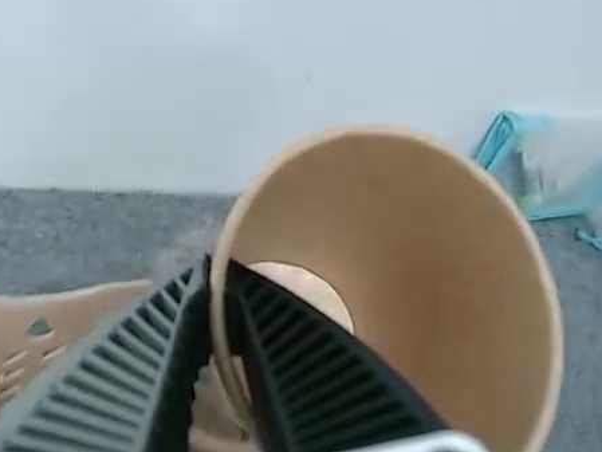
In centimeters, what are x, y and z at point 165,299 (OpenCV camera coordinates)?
(-2.6, 1.4, 11.6)

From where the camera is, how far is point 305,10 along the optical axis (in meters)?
0.40

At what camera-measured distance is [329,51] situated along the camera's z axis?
435 mm

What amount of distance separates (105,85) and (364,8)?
0.18 metres

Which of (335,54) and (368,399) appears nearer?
(368,399)

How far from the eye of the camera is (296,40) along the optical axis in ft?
1.38

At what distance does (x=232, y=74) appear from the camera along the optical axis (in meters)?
0.43

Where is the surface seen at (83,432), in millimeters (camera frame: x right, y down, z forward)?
(-30, 28, 85)

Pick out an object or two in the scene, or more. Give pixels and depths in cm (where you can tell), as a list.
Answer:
- bare white wall (122,8): 37.0 cm
- turquoise frame rack (577,176)

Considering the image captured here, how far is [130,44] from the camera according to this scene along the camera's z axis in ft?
1.28

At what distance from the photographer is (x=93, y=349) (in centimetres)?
10.1

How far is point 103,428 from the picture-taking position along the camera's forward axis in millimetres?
86

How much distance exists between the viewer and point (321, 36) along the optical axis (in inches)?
16.68

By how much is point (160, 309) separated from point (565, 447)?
1.415 feet

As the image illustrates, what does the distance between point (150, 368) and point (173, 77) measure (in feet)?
1.14

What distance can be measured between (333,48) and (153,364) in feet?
1.21
